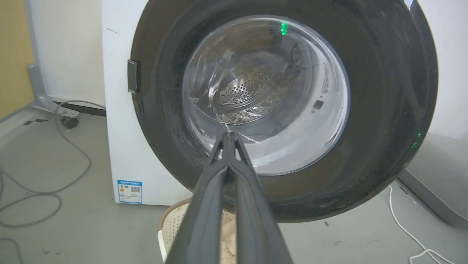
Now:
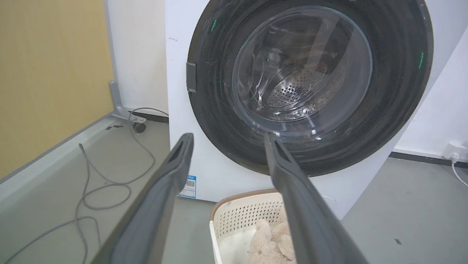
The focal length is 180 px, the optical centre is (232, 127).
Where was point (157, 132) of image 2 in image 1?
[93, 127]
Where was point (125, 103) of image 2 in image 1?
[50, 91]
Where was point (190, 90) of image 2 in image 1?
[131, 91]
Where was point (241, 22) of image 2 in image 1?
[192, 23]
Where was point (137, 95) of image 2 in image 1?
[66, 83]
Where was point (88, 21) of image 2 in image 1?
out of view
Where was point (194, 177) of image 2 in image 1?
[140, 183]
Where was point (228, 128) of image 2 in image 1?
[178, 133]
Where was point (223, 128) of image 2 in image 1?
[171, 133]
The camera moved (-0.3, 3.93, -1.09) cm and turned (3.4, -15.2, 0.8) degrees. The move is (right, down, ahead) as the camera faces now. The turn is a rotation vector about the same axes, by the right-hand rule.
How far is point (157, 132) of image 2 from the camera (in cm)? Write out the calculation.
Same point in image 1: (93, 127)
Lens distortion: small
Without the rotation = (93, 127) rotated by (-3.4, 15.2, -0.8) degrees = (157, 138)
Parallax in y = 138 - 132 = 6 px, too small to triangulate
Depth by eye ~ 103.1 cm
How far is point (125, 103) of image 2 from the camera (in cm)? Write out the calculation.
Same point in image 1: (50, 91)
Lens distortion: too large to triangulate
Depth by eye ~ 108.7 cm
